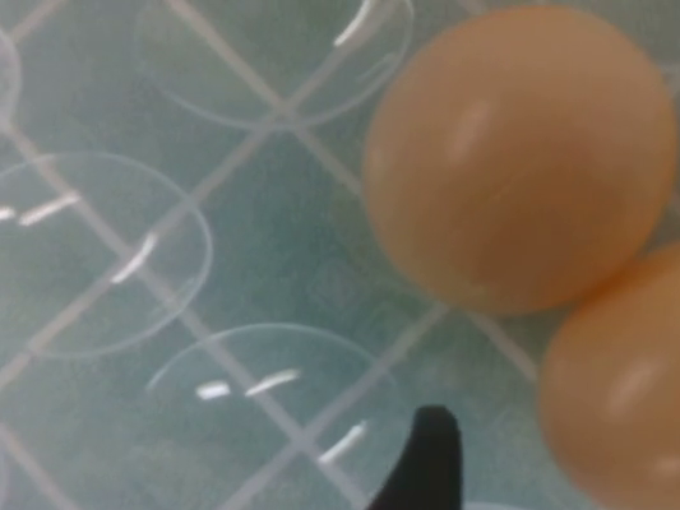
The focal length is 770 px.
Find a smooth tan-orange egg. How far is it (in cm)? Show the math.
Pixel: (523, 143)
Edges: (405, 275), (634, 46)
Size in pixels = √((634 − 405)² + (275 − 46)²) = 324 px
Actual size ≈ 4.5 cm
Distance = focal length × actual size ÷ size in pixels = 770 × 4.5 ÷ 324 = 10.7 cm
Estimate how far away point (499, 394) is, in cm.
13.9
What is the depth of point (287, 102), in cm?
14.4
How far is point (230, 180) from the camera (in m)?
0.14
